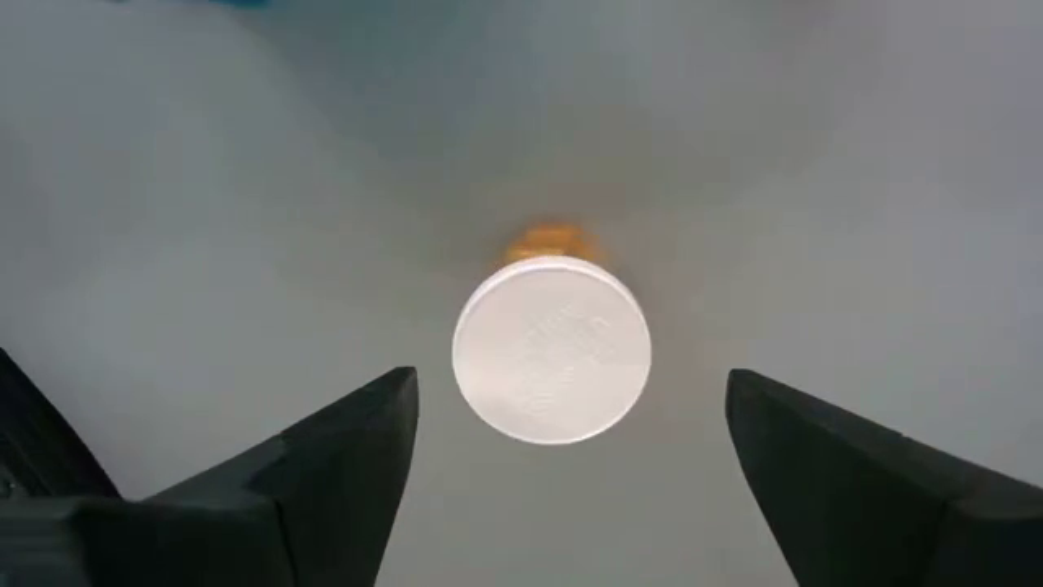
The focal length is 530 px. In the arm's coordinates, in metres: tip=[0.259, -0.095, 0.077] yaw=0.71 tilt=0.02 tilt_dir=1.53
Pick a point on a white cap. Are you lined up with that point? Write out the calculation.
White cap: pixel (551, 353)
Where the gripper would land: (573, 382)
Error right in the image ≈ -0.005 m
Error up in the image ≈ 0.006 m
Image right, in the arm's axes = (cos(yaw), sin(yaw)) = (cos(0.71), sin(0.71)) = (0.758, 0.652)
Image up, in the arm's axes = (-sin(yaw), cos(yaw)) = (-0.652, 0.758)
Move = error right × image right + error up × image up = -0.005 × (0.758, 0.652) + 0.006 × (-0.652, 0.758) = (-0.008, 0.001) m
Target = tip + move = (0.259, -0.095) + (-0.008, 0.001) = (0.251, -0.094) m
Distance to move = √((-0.008)² + 0.001²) = 0.008 m
Lined up (within 0.02 m)? 0.008 < 0.02, so yes
